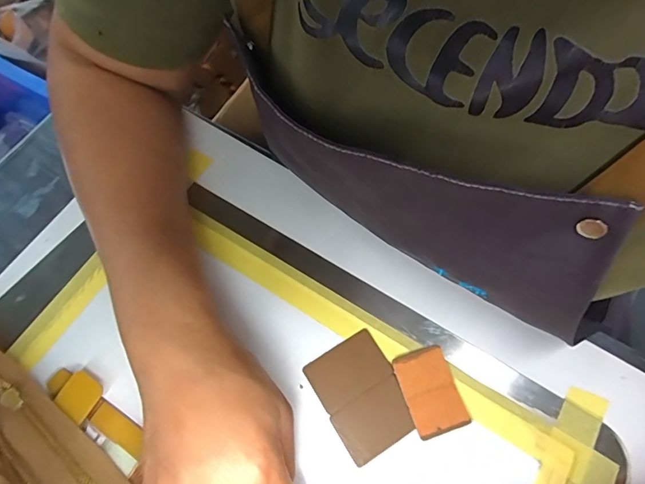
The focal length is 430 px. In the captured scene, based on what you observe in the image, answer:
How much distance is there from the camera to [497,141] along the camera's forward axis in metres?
0.203

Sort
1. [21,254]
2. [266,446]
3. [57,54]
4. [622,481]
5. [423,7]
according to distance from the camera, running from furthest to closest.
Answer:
1. [21,254]
2. [57,54]
3. [622,481]
4. [266,446]
5. [423,7]

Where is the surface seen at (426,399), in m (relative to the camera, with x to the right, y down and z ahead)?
(0.067, 0.102, 0.275)

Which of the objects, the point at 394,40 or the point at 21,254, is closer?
the point at 394,40

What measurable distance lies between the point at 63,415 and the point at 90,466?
0.037 metres

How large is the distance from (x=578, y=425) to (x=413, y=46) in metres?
0.249

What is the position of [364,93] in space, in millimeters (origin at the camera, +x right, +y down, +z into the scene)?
(21, -75, 215)

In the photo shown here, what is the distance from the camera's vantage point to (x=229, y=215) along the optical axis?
1.101 ft

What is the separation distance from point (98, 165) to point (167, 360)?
0.453 ft

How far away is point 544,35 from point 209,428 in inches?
9.18

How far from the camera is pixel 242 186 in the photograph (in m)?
0.392

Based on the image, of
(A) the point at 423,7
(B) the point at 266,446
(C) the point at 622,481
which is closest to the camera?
(A) the point at 423,7

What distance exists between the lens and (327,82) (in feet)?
0.727

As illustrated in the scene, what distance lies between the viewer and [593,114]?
0.183 metres

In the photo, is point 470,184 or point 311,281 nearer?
point 470,184

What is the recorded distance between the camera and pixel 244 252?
317 millimetres

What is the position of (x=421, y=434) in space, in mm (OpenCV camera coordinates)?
(62, 121, 268)

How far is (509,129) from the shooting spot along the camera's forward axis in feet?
0.652

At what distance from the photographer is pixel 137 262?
249 millimetres

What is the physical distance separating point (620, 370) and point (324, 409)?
197 millimetres

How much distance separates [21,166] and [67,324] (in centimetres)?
15.1

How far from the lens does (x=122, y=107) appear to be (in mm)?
289

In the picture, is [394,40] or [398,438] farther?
[398,438]
